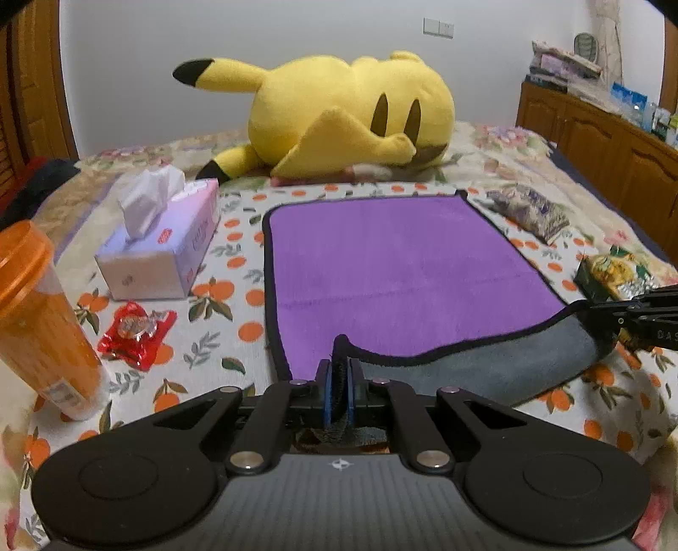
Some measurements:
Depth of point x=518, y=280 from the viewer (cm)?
30.1 cm

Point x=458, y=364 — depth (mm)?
209 mm

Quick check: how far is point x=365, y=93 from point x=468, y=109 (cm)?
140.4 cm

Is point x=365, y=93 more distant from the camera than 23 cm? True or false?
True

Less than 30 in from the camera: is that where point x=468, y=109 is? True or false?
False

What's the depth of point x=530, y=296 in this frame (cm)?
28.3 cm

